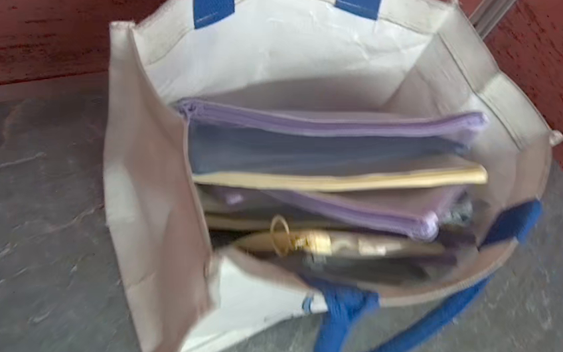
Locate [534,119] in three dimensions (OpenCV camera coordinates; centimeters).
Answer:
(21.7, -4.5, 35.7)

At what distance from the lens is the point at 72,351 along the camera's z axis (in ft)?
1.29

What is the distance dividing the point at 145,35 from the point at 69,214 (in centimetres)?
23.5

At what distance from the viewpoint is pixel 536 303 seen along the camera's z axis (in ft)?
1.75

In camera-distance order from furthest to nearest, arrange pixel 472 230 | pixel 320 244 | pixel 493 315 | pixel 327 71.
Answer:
pixel 493 315
pixel 327 71
pixel 472 230
pixel 320 244

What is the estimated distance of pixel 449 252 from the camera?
0.29m

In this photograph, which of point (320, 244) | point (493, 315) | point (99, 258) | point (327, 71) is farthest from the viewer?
point (493, 315)

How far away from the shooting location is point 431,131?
0.33 metres

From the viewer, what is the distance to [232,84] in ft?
1.24

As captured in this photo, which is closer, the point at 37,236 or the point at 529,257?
the point at 37,236

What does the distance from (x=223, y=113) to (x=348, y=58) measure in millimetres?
131

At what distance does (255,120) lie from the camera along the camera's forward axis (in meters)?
0.33

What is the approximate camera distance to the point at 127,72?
0.28 meters

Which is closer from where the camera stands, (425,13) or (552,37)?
(425,13)

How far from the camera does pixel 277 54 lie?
37.3 cm

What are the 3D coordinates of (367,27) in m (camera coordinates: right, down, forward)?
(0.075, -0.119, 0.371)

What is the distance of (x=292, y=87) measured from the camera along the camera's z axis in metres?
0.40

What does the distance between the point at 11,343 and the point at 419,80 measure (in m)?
0.40

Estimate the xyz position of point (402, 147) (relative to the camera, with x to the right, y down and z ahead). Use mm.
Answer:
(92, -20, 327)

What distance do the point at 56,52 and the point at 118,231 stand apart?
19.4 cm

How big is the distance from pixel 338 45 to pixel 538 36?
0.52 m

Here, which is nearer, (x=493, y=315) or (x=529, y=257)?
(x=493, y=315)

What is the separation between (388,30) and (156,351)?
32.2 centimetres
